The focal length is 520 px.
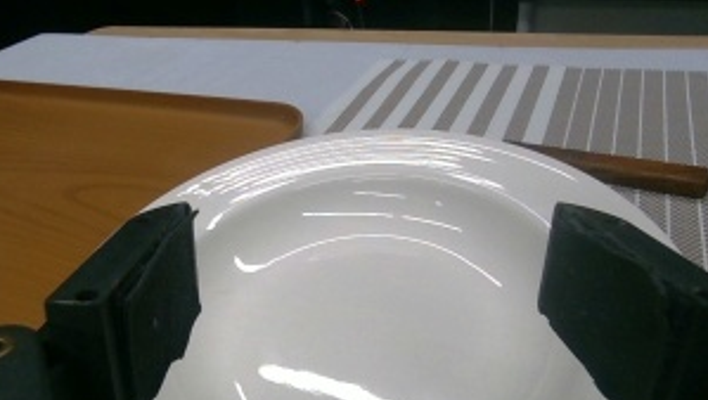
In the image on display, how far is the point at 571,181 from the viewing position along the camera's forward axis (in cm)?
21.3

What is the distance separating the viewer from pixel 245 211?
23.4cm

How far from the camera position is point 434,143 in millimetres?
248

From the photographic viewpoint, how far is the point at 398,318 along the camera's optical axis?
0.644 feet

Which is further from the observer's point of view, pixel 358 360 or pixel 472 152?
pixel 472 152

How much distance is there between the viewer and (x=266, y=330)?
19.7cm

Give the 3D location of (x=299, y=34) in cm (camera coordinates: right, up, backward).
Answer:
(-6.0, 18.1, -56.8)

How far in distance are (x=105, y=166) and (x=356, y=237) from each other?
19.3 cm

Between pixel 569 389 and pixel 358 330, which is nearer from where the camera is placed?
pixel 569 389

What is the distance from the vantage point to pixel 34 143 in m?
0.373

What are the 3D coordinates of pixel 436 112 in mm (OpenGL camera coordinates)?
(55, 59, -354)

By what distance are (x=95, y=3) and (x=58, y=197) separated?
1.075 metres

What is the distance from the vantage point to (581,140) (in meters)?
0.305

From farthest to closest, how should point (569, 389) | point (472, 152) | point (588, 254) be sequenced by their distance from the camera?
1. point (472, 152)
2. point (569, 389)
3. point (588, 254)

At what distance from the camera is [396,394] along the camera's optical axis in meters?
0.170

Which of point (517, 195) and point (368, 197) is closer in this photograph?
point (517, 195)

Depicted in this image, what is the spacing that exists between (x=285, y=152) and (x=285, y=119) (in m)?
0.103

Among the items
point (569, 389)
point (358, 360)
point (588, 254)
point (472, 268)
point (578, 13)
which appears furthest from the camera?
point (578, 13)

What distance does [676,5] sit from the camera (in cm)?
147.0

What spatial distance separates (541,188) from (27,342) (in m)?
0.193

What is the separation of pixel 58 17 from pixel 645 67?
116.5cm

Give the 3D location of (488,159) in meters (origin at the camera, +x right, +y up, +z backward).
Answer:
(0.060, 0.018, -0.234)

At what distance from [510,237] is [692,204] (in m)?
0.107
